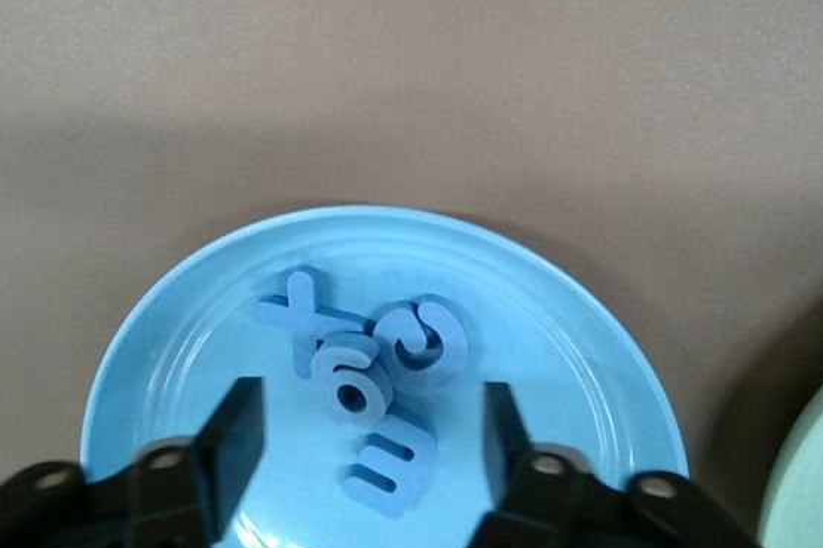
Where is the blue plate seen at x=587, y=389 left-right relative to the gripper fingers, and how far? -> It comes to 68 mm to the right.
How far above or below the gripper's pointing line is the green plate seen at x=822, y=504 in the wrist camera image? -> About 35 mm down.
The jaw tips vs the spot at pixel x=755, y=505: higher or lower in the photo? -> In the photo, the jaw tips appear higher than the spot at pixel x=755, y=505.
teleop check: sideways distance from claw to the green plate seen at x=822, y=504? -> It comes to 143 mm to the right.
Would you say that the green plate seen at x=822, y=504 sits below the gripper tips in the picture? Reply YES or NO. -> YES.
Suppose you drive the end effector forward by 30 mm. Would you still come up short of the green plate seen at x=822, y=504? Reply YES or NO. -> NO.
